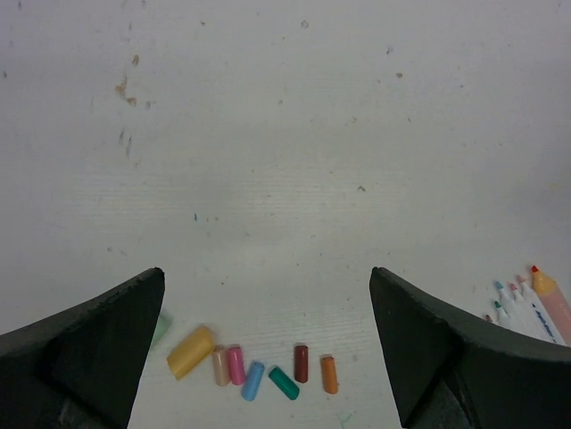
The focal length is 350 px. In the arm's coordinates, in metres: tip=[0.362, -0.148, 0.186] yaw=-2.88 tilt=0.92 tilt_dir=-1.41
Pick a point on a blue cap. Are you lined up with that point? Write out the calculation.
Blue cap: pixel (251, 386)
Spot straight below the gripper: (252, 257)
Error right in the image ≈ 0.000 m
Error up in the image ≈ -0.114 m
Image right, in the arm's axes = (cos(yaw), sin(yaw)) = (cos(-2.88), sin(-2.88)) = (-0.966, -0.259)
Image up, in the arm's axes = (-sin(yaw), cos(yaw)) = (0.259, -0.966)
Move = error right × image right + error up × image up = 0.000 × (-0.966, -0.259) + (-0.114) × (0.259, -0.966) = (-0.030, 0.110) m
Goal = tip + move = (0.362, -0.148) + (-0.030, 0.110) = (0.332, -0.038) m
Length of the move = √((-0.030)² + 0.110²) = 0.114 m
Lined up (within 0.02 m)? 0.114 ≥ 0.02, so no
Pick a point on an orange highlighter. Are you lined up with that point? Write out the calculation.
Orange highlighter: pixel (548, 290)
Spot straight below the gripper: (252, 257)
Error right in the image ≈ 0.307 m
Error up in the image ≈ -0.034 m
Image right, in the arm's axes = (cos(yaw), sin(yaw)) = (cos(-2.88), sin(-2.88)) = (-0.966, -0.259)
Image up, in the arm's axes = (-sin(yaw), cos(yaw)) = (0.259, -0.966)
Move = error right × image right + error up × image up = 0.307 × (-0.966, -0.259) + (-0.034) × (0.259, -0.966) = (-0.305, -0.047) m
Goal = tip + move = (0.362, -0.148) + (-0.305, -0.047) = (0.057, -0.195) m
Length of the move = √((-0.305)² + (-0.047)²) = 0.309 m
Lined up (within 0.02 m)? 0.309 ≥ 0.02, so no
